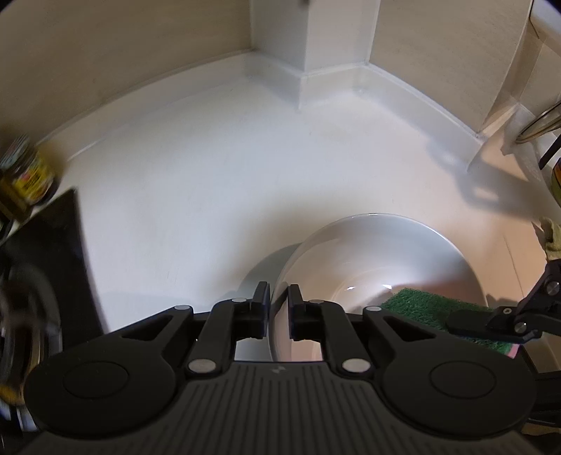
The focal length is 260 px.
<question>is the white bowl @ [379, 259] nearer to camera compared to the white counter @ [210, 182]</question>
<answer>yes</answer>
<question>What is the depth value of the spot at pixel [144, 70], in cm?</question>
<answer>It's about 32.3 centimetres away.</answer>
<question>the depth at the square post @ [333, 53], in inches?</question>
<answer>I'd estimate 13.3 inches.</answer>
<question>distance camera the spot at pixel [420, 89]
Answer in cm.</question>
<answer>33.6 centimetres from the camera.</answer>
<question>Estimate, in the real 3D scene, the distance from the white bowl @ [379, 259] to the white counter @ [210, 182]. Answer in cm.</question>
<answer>About 20.2 centimetres, straight-line.</answer>
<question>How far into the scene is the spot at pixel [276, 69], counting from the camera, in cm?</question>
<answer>About 37.5 centimetres.</answer>
